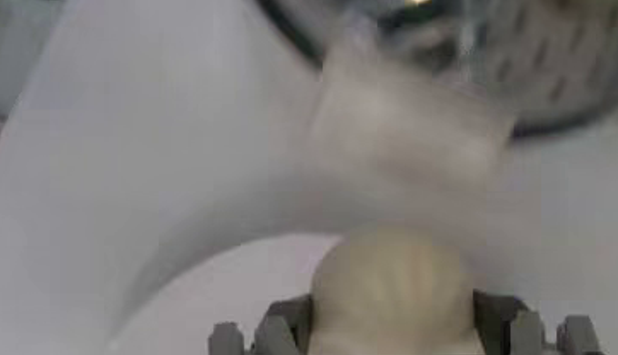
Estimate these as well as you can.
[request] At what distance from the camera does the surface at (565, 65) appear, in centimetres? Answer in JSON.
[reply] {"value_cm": 29.7}
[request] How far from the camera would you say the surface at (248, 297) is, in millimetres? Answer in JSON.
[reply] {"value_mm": 402}
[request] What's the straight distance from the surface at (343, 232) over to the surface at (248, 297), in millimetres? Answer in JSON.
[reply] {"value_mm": 85}
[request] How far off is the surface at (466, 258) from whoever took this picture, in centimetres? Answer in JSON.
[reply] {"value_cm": 43.0}
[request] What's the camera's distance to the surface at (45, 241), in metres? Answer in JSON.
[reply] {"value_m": 0.417}
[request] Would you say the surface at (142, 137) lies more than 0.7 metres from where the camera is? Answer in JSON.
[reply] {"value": false}
